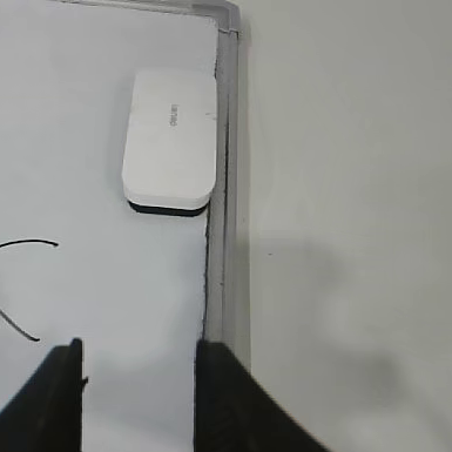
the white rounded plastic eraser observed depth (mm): 395
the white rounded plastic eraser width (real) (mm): 61
